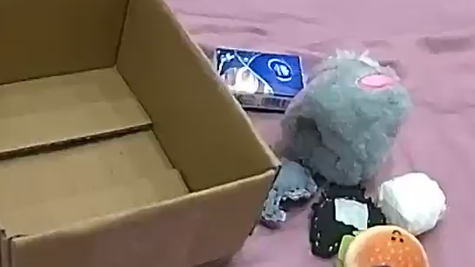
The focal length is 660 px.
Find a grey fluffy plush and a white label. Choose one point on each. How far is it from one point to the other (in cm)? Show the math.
Grey fluffy plush: pixel (340, 128), depth ≈ 42.7 cm
White label: pixel (350, 211), depth ≈ 43.3 cm
Offset across the image ≈ 5.9 cm
Depth offset = 43.3 - 42.7 = 0.6 cm
Total distance = √(offset across the image² + depth offset²) = √(5.9² + 0.6²) = 5.9 cm
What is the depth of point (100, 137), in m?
0.47
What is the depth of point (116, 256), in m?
0.34
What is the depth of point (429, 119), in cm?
52.4
